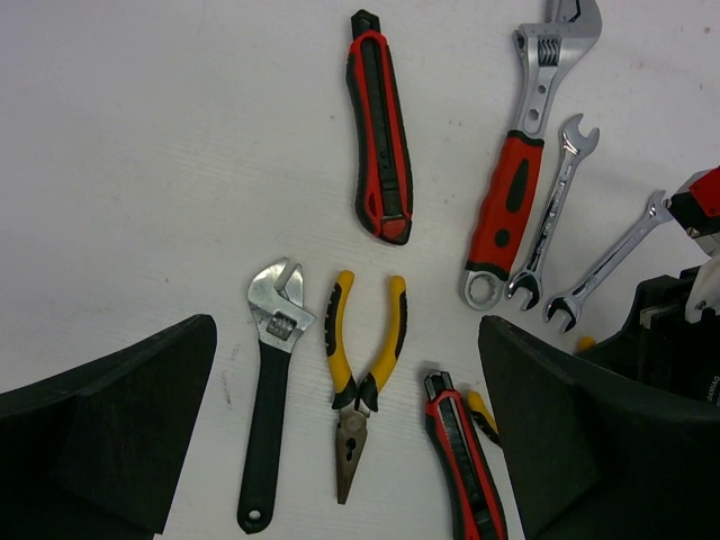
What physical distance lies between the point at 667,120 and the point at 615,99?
0.050 metres

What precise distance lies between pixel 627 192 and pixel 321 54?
0.854 feet

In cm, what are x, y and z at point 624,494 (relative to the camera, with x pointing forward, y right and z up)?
(6.8, 4.1, -3.4)

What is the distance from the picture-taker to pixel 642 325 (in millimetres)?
233

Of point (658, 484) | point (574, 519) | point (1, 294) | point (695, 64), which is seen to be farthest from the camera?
point (695, 64)

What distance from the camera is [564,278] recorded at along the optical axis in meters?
0.341

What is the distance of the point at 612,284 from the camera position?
0.349 meters

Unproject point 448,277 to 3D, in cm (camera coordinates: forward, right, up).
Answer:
(32.4, 6.3, -0.1)

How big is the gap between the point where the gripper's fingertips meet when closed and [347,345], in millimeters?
167

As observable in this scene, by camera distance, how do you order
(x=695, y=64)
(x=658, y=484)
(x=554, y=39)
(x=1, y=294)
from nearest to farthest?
1. (x=658, y=484)
2. (x=1, y=294)
3. (x=554, y=39)
4. (x=695, y=64)

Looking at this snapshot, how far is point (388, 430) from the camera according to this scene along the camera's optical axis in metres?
0.319

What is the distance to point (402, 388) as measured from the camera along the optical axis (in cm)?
32.0

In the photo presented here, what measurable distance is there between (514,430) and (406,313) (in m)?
0.194

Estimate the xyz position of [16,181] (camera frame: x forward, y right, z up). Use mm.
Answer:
(274, -219, 59)

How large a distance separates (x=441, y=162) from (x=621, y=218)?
0.157m

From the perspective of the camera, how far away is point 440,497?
1.075 feet

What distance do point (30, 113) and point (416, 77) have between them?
256 mm

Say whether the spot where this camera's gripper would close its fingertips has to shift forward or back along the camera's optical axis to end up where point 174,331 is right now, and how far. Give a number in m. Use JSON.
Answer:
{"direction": "back", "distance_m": 0.025}

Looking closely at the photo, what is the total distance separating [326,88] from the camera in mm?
306

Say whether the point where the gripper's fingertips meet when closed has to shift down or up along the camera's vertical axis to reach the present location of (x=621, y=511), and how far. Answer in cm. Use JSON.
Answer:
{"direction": "down", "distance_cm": 2.2}

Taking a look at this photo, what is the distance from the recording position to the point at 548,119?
0.336 metres

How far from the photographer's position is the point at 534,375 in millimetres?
102

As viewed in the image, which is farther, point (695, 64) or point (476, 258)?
point (695, 64)

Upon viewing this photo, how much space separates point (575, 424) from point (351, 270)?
0.237m

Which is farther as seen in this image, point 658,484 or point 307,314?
point 307,314

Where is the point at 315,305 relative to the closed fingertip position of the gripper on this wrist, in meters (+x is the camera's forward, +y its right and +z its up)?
(0.159, -0.027, -0.004)

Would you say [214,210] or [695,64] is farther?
[695,64]
